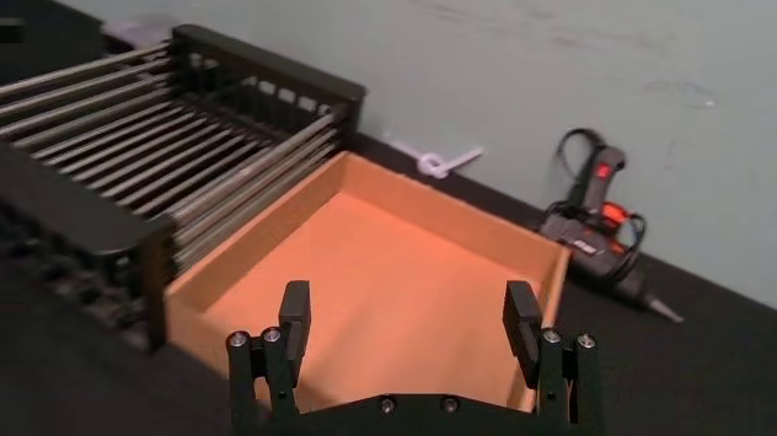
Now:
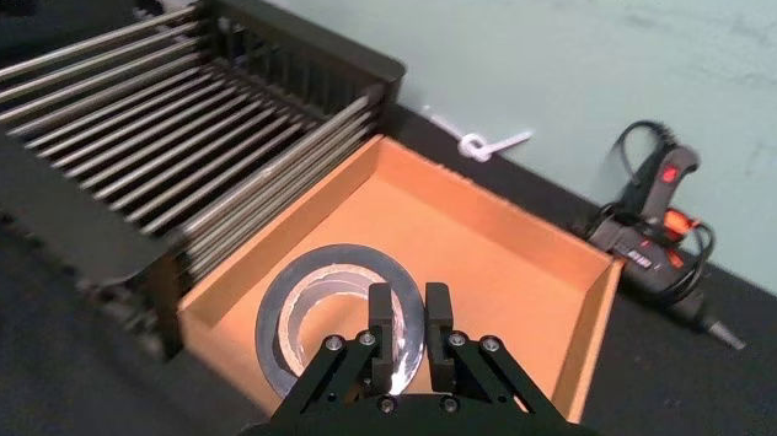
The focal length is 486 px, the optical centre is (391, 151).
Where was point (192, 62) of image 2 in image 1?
[163, 96]
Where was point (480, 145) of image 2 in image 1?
[437, 163]
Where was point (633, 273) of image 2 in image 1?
[580, 260]
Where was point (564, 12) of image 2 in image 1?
[502, 38]
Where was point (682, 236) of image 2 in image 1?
[619, 224]
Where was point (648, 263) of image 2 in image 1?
[592, 250]
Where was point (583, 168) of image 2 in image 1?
[530, 178]
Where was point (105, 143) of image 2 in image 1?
[81, 166]
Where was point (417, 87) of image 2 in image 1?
[377, 117]
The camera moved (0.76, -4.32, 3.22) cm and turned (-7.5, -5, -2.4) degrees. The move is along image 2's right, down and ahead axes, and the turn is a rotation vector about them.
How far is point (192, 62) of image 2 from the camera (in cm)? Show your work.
Match in image 1: (163, 96)
Lens distortion: small
Without the rotation = (163, 96) rotated by (7.5, 5, 2.4) degrees = (212, 25)
Parallax in y = 25 - 62 = -37 px
Pixels from centre = 25 - 151 = -126 px
Depth = (focal length · move down - pixels from centre · move ahead) / parallax = (486 · (-4.32) - (-126) · 3.22) / (-37) = (-2099.52 - (-405.72)) / (-37) = -1693.8 / (-37) = 45.8 cm
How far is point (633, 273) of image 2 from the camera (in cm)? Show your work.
Match in image 1: (580, 260)
Lens distortion: small
Without the rotation = (580, 260) rotated by (7.5, 5, 2.4) degrees = (622, 206)
Parallax in y = 206 - 273 = -67 px
Pixels from centre = 206 - 151 = 55 px
Depth = (focal length · move down - pixels from centre · move ahead) / parallax = (486 · (-4.32) - 55 · 3.22) / (-67) = (-2099.52 - 177.1) / (-67) = -2276.62 / (-67) = 34.0 cm
